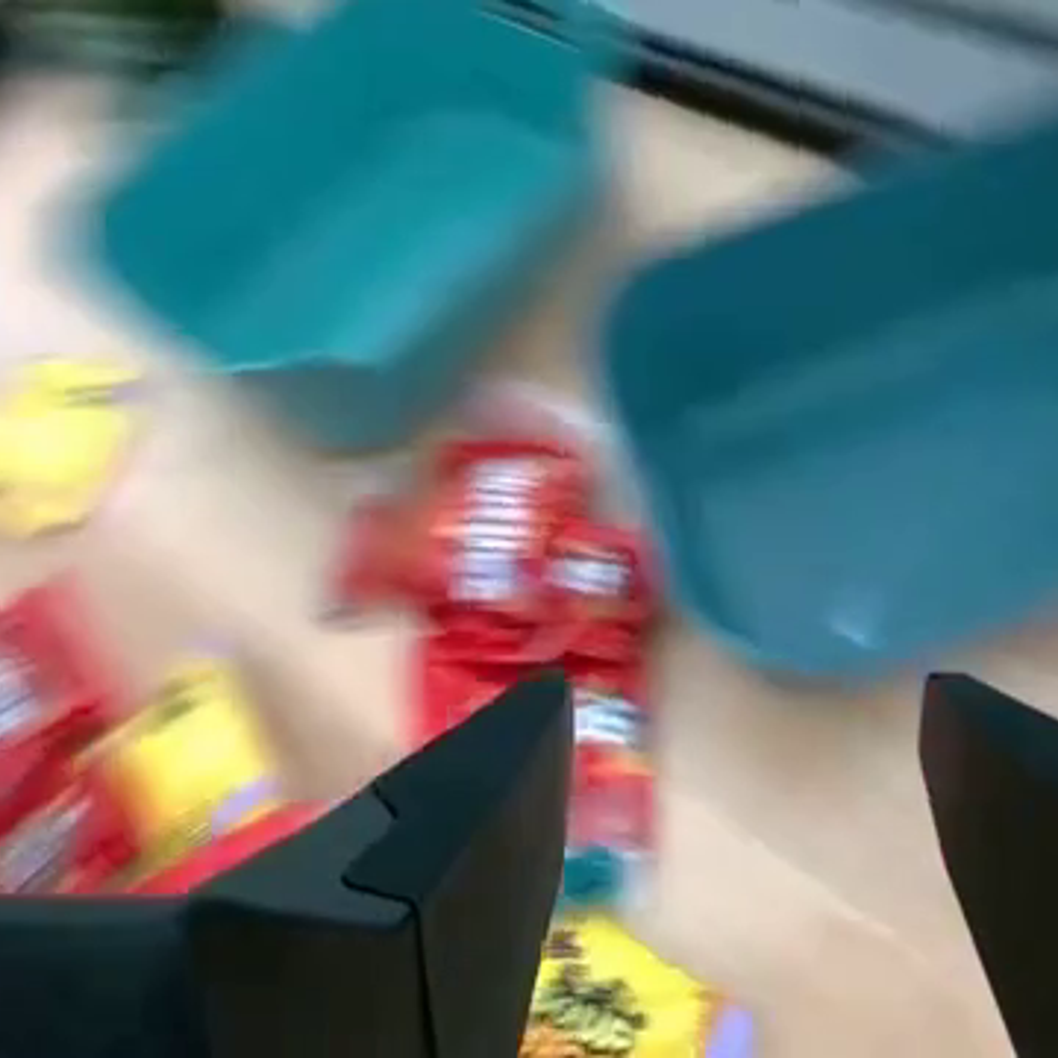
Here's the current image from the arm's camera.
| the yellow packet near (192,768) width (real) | 5 centimeters. |
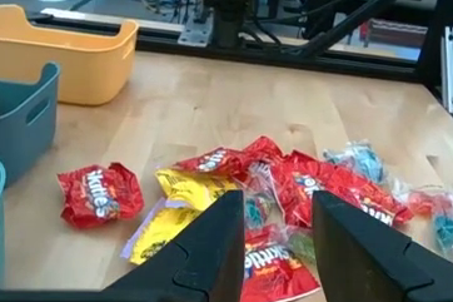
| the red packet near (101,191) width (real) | 6 centimeters. |
